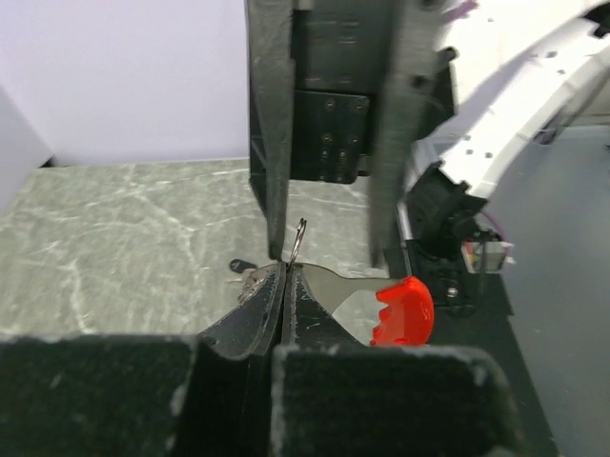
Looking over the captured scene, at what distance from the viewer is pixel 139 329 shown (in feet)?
1.726

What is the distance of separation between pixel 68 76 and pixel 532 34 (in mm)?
730

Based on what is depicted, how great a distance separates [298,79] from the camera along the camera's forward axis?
15.9 centimetres

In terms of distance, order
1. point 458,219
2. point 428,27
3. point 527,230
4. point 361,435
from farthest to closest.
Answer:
1. point 527,230
2. point 458,219
3. point 428,27
4. point 361,435

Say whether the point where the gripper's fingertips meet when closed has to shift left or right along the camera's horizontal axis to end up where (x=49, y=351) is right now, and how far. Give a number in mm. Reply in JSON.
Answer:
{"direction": "left", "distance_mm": 17}

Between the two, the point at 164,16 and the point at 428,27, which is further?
the point at 164,16

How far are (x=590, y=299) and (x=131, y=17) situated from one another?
80.5cm

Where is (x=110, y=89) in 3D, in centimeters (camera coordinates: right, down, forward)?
(-36.3, -26.5, 69.3)

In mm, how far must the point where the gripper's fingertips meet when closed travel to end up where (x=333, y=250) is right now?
443

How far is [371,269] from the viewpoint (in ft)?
1.844

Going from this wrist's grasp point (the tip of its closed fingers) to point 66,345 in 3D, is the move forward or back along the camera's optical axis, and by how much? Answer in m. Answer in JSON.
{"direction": "back", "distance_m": 0.116}

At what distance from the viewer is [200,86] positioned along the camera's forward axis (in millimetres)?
684

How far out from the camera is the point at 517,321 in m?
0.490

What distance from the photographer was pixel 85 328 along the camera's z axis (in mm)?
533

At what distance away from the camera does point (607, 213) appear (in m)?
0.592

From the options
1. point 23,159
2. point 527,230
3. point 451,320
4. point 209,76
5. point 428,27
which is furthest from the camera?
point 23,159

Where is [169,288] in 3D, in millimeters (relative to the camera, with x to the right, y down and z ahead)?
(-205, 89, 567)

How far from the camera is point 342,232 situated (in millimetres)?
612

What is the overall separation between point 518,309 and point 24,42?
0.887m

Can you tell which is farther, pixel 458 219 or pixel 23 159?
pixel 23 159

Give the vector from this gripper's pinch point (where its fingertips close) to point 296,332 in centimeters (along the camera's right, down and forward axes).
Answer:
(0.4, 0.5, -6.7)

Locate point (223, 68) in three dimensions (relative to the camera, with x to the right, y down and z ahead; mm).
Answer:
(-142, -288, 656)

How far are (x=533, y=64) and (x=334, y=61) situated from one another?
0.335 meters

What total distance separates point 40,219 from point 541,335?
0.834m

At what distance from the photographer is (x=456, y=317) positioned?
499 millimetres

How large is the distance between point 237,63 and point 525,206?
547 mm

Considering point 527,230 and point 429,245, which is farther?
point 527,230
